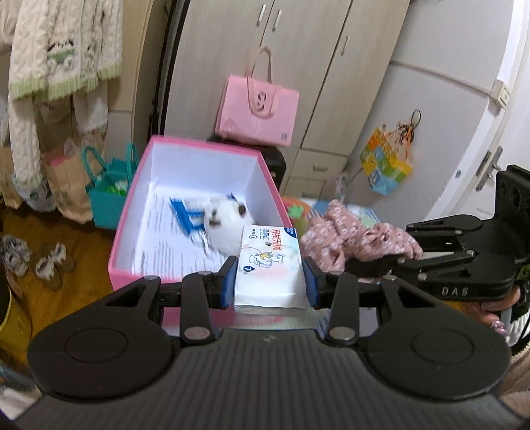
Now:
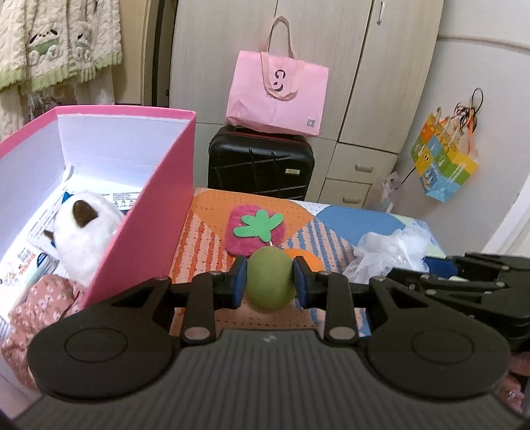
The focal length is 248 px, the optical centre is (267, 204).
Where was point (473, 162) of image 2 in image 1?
[409, 166]
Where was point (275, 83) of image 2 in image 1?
[258, 104]
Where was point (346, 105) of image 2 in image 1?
[309, 119]
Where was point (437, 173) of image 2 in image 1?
[380, 174]
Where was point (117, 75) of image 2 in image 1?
[111, 84]
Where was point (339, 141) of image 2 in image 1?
[301, 147]
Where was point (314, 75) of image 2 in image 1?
[288, 98]
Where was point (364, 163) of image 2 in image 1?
[320, 165]
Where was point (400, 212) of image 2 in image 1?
[351, 203]
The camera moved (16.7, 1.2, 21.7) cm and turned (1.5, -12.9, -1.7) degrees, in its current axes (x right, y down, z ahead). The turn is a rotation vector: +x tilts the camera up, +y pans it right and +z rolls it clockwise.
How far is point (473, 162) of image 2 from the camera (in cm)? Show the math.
In image 1: (409, 166)
Lens distortion: too large to triangulate
Depth by eye ≈ 56.7 cm
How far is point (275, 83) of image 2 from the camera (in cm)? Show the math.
In image 1: (258, 104)
Lens distortion: too large to triangulate
Depth by eye ≈ 75.0 cm
